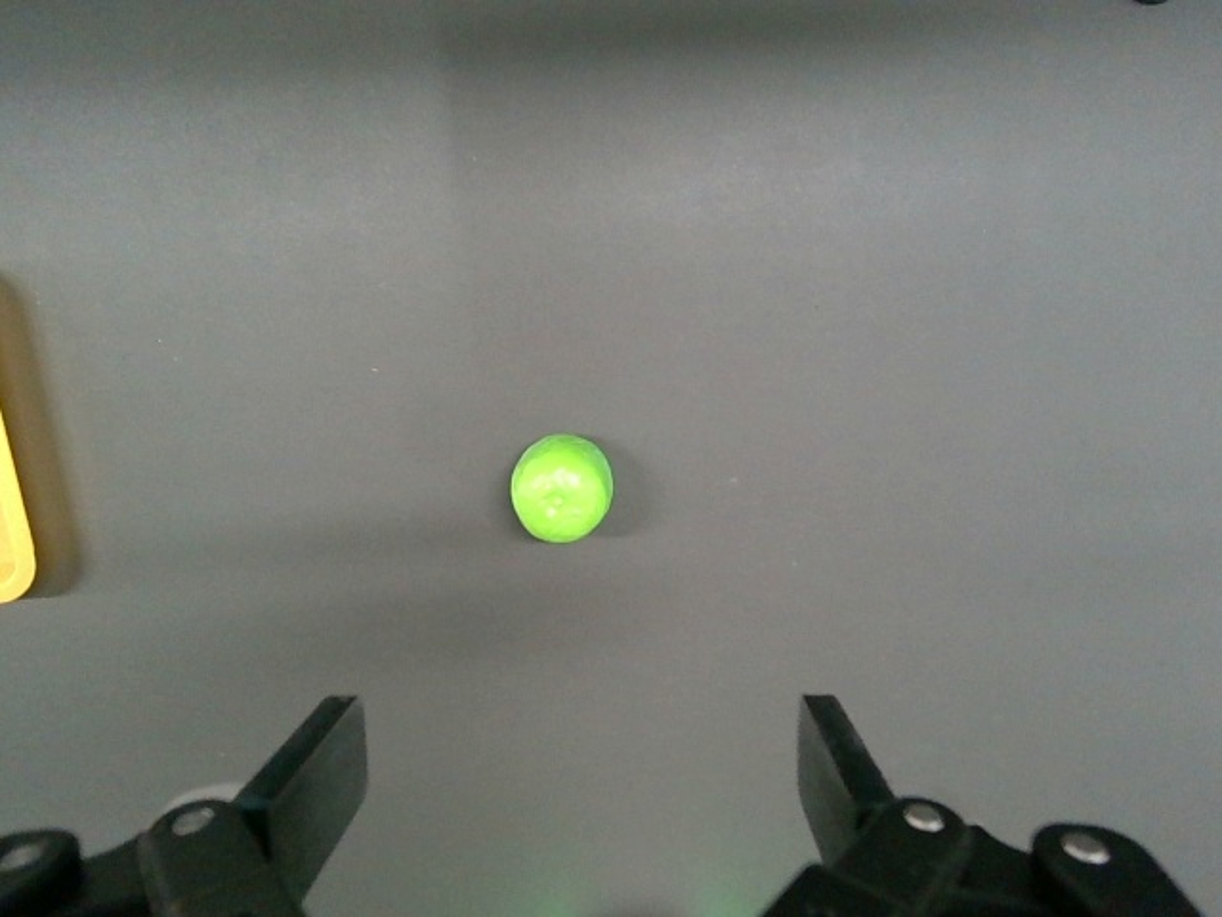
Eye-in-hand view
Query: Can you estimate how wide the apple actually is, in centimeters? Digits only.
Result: 7.5
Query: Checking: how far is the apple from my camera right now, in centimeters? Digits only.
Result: 52.7
